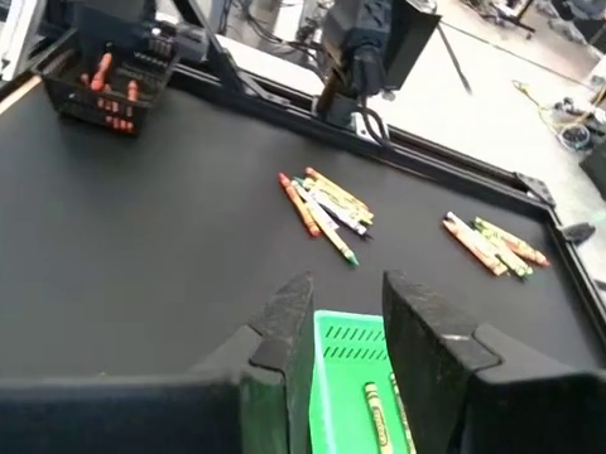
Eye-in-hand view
Measure the straight-line distance from pixel (48, 109) to the green basket at (346, 366). (Unit: centimeters) Use a full sentence. Answer: The distance of pixel (48, 109) from the green basket at (346, 366) is about 39 cm.
Ranking pixel (604, 167) and the green basket at (346, 366) by distance from the camera, which comes out farther? Use a full sentence. Answer: Seen from the camera, of pixel (604, 167) and the green basket at (346, 366) the further one is pixel (604, 167).
For this image, determine the depth of pixel (48, 109). (Unit: centimeters) Use a full sentence. Answer: From the viewpoint of this photo, pixel (48, 109) is 42 cm away.
Where along the depth axis is pixel (188, 344), counting from the camera, in centimeters? Tell me briefly. Answer: In camera coordinates, pixel (188, 344) has a depth of 31 cm.
Please determine whether pixel (510, 269) is closer to the camera than pixel (398, 429). Answer: no
i need the depth for pixel (344, 270)
(Unit: centimeters) Tell me briefly. Answer: In camera coordinates, pixel (344, 270) has a depth of 42 cm.
What's the distance from my viewpoint to pixel (540, 313), in centimeters? Tell me briefly. Answer: Measured from the camera, pixel (540, 313) is 48 cm away.
